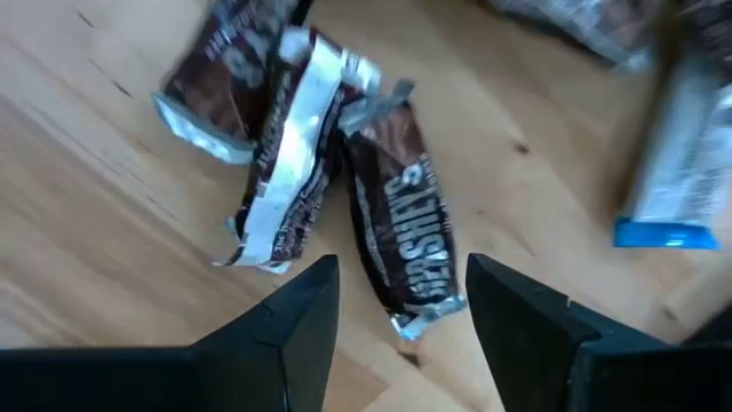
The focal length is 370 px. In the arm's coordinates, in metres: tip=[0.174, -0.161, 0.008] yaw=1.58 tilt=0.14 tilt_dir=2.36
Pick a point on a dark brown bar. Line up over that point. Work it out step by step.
Dark brown bar: at (406, 234)
Spot straight below the gripper: (404, 256)
Gap right in the image ≈ 0.001 m
Gap up in the image ≈ 0.007 m
Image right, in the arm's axes = (cos(yaw), sin(yaw)) = (cos(1.58), sin(1.58)) = (-0.009, 1.000)
Image up, in the arm's axes = (-sin(yaw), cos(yaw)) = (-1.000, -0.009)
Move = gap right × image right + gap up × image up = 0.001 × (-0.009, 1.000) + 0.007 × (-1.000, -0.009) = (-0.007, 0.001) m
Target = tip + move = (0.174, -0.161) + (-0.007, 0.001) = (0.167, -0.160) m
Length of the move = √((-0.007)² + 0.001²) = 0.007 m
Lined up before moving (within 0.02 m)? 0.007 < 0.02, so yes
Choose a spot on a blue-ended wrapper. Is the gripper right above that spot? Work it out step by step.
Blue-ended wrapper: at (663, 188)
Spot straight below the gripper: (404, 256)
Gap right in the image ≈ 0.090 m
Gap up in the image ≈ 0.019 m
Image right, in the arm's axes = (cos(yaw), sin(yaw)) = (cos(1.58), sin(1.58)) = (-0.009, 1.000)
Image up, in the arm's axes = (-sin(yaw), cos(yaw)) = (-1.000, -0.009)
Move = gap right × image right + gap up × image up = 0.090 × (-0.009, 1.000) + 0.019 × (-1.000, -0.009) = (-0.020, 0.090) m
Target = tip + move = (0.174, -0.161) + (-0.020, 0.090) = (0.154, -0.071) m
Length of the move = √((-0.020)² + 0.090²) = 0.092 m
Lined up (within 0.02 m)? 0.092 ≥ 0.02, so no
